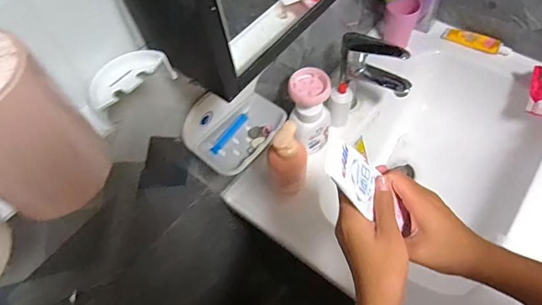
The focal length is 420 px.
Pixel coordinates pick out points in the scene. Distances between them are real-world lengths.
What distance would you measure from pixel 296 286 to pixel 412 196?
29.03 inches

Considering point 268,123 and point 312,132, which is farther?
point 312,132

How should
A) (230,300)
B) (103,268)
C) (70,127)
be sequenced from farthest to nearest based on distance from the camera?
(230,300)
(103,268)
(70,127)

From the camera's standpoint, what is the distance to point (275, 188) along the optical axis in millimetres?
672

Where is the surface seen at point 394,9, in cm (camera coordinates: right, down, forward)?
(23.8, -27.3, 75.7)

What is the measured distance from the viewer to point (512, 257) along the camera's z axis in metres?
0.382

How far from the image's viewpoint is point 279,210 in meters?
0.671

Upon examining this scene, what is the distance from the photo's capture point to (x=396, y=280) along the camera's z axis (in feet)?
1.235

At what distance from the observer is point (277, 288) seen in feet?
3.479

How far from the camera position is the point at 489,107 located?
2.622 ft

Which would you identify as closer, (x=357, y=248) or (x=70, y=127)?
(x=70, y=127)

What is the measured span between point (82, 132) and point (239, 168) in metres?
0.283

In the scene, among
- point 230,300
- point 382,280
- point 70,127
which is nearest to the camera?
point 70,127

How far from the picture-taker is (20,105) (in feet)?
0.811

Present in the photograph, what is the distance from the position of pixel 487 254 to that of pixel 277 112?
0.321 m

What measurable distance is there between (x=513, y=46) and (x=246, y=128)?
587mm

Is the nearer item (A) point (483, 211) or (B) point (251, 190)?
(B) point (251, 190)

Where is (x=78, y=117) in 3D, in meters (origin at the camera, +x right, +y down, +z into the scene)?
(-0.127, -0.024, 0.288)

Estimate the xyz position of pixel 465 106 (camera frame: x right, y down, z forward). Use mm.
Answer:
(399, -93, 817)

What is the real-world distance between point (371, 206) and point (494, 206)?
56.0cm

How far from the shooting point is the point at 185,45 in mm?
399

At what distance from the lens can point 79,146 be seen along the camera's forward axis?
0.300 meters

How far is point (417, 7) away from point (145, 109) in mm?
559
